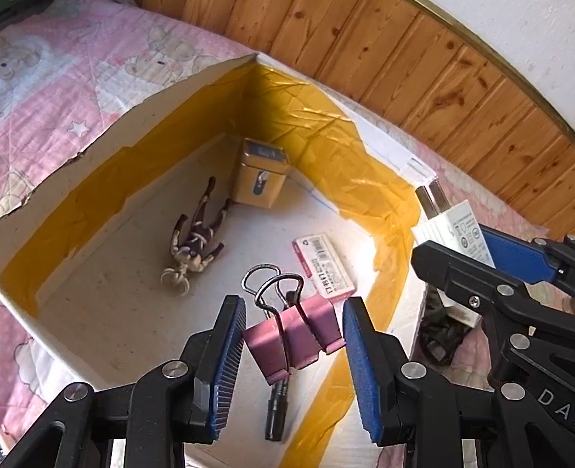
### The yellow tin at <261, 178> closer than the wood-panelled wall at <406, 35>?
yes

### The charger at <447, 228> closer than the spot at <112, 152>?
yes

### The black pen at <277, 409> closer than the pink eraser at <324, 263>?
yes

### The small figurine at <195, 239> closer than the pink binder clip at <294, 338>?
no

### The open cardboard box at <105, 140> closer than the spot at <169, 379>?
no

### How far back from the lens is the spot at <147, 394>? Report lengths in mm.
roughly 69 mm

